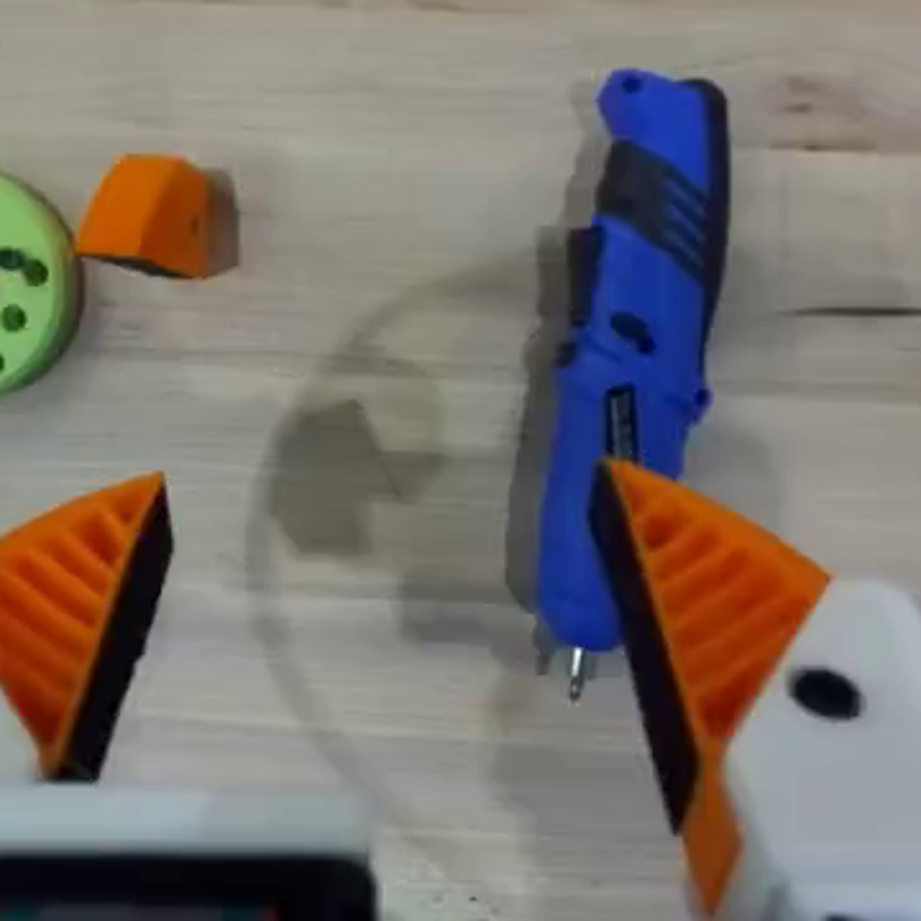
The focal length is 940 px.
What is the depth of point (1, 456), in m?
0.378
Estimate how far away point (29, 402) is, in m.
0.375
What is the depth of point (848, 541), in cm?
35.9
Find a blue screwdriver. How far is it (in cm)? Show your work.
Pixel: (648, 251)
Edges: (557, 380), (710, 395)
Size in pixels = √((710 - 557)² + (395 - 380)²) = 154 px
Physical size ≈ 5.4 cm
Depth = focal length · physical size / size in pixels = 940 · 5.4 / 154 = 33.0 cm
